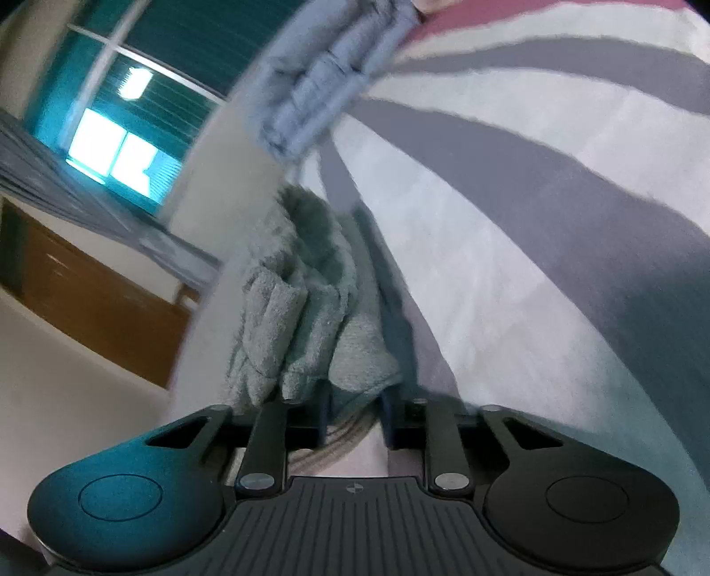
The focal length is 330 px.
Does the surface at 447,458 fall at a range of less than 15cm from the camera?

yes

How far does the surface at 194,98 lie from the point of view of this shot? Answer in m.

1.302m

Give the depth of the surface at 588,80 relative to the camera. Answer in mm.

113mm

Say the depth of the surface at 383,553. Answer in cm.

3.9cm

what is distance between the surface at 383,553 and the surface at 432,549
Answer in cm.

0.8cm

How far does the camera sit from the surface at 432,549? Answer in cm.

3.9cm

